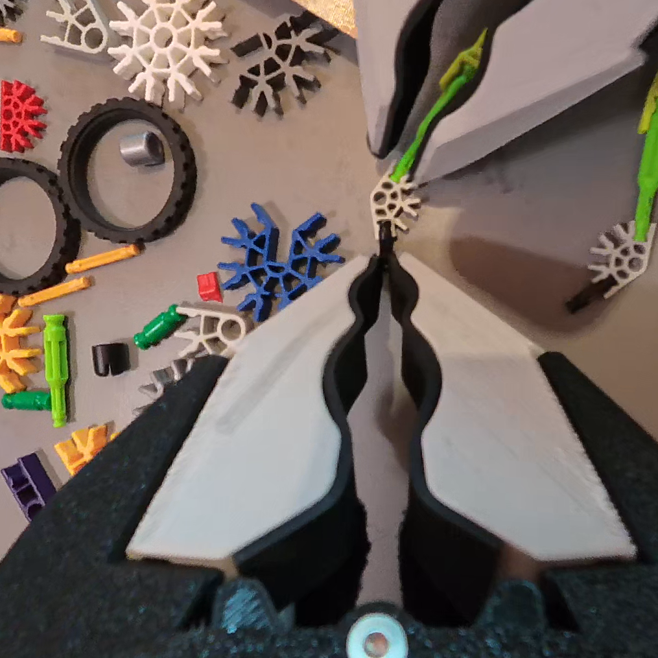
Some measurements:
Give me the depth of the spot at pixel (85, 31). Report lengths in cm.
16.9 centimetres.

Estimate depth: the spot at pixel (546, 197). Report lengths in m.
0.138 metres.

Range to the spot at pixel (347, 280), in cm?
11.8 centimetres.

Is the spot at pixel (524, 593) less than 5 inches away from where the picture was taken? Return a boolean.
True

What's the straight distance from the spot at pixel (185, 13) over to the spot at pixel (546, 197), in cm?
12.0 centimetres.

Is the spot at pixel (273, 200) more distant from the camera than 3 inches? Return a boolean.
True

